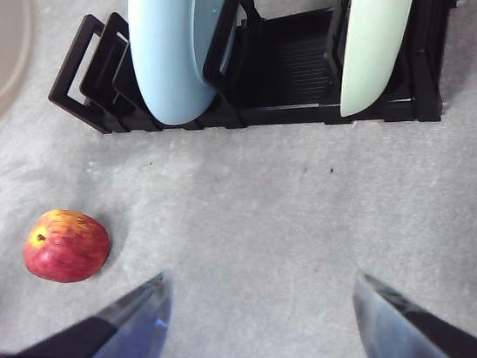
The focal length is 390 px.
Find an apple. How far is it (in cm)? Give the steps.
Location: (67, 245)
Edge pixels: (52, 279), (81, 213)
Span in the image = sqrt((81 - 52)**2 + (279 - 213)**2) = 72 px
Physical span ~ 6.8 cm
Depth = focal length * physical span / span in the image = 390 * 6.8 / 72 = 36.8 cm
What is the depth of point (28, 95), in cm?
64.5
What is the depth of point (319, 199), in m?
0.322
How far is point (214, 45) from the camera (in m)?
0.334
